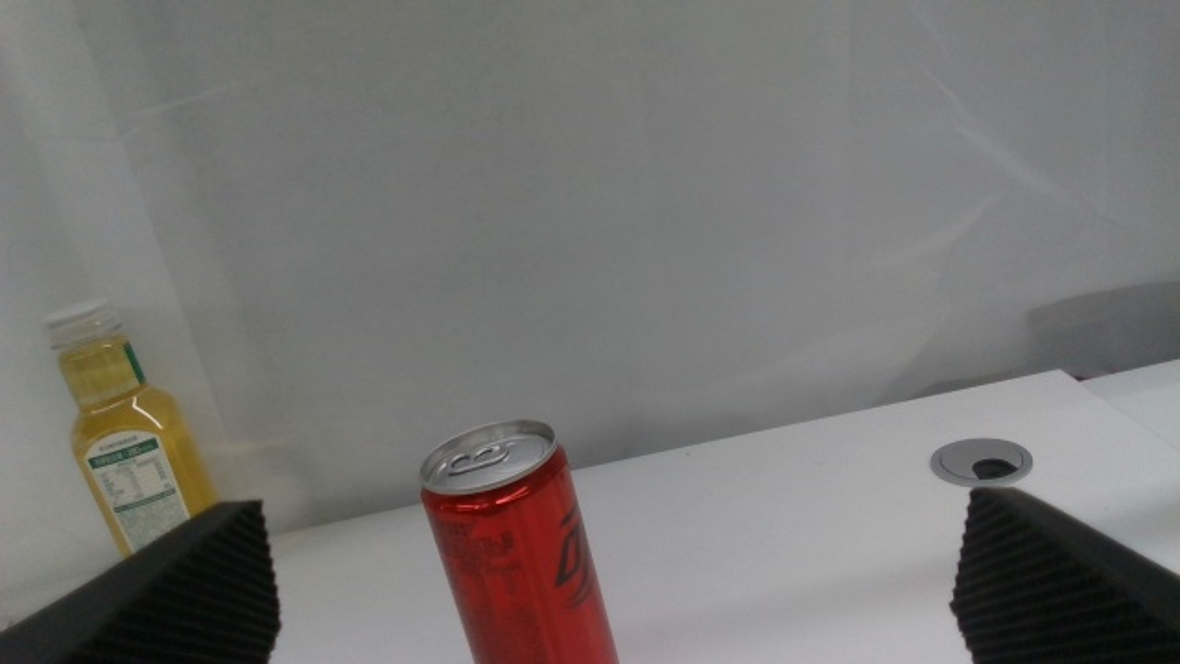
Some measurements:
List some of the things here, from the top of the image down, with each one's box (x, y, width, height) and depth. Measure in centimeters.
yellow juice bottle: [46, 301, 172, 254]; 53.8 cm
red soda can: [420, 421, 198, 243]; 29.2 cm

